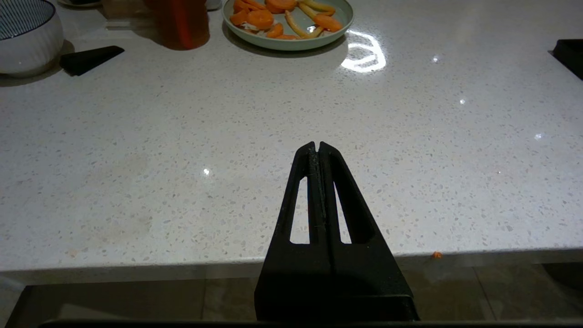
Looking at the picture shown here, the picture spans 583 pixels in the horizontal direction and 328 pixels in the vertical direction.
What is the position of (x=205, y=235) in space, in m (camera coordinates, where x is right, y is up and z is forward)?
(-0.073, -0.056, 0.254)

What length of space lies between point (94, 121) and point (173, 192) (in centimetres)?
14.6

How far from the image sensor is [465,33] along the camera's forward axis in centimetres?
48.3

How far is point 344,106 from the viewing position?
14.27 inches

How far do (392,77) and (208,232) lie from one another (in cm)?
31.4

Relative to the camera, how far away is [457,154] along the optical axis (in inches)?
12.57

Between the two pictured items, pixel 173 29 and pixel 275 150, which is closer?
pixel 275 150

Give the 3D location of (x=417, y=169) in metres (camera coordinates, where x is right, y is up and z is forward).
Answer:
(0.130, 0.001, 0.305)

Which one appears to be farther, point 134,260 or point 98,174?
point 98,174

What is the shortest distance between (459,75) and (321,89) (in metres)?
0.200

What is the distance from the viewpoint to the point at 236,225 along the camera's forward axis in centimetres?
26.1

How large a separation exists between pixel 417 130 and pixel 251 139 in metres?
0.189

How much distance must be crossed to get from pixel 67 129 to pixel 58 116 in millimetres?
28

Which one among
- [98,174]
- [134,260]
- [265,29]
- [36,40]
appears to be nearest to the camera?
[134,260]

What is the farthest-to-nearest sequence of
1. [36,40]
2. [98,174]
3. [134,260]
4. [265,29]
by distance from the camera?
[265,29] > [36,40] > [98,174] > [134,260]

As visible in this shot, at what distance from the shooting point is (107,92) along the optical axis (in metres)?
0.367

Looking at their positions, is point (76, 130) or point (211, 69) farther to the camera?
point (211, 69)

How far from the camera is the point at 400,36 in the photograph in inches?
18.60

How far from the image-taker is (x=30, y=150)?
0.305 meters

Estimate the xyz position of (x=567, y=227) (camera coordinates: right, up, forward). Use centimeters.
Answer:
(25.2, -5.2, 26.9)

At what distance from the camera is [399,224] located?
0.265 meters

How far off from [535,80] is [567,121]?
82mm

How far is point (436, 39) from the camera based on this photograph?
1.537 feet
